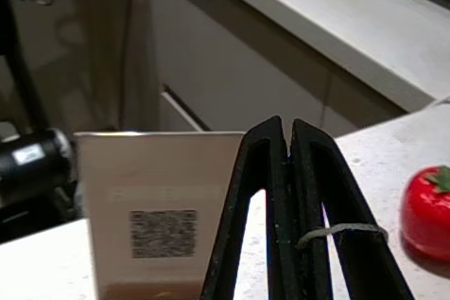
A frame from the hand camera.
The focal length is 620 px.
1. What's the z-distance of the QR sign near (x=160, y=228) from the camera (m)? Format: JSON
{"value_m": 0.409}
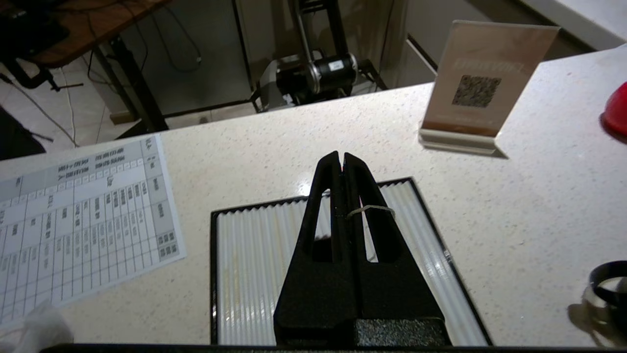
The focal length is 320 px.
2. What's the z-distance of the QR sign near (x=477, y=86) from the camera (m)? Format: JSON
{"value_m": 0.374}
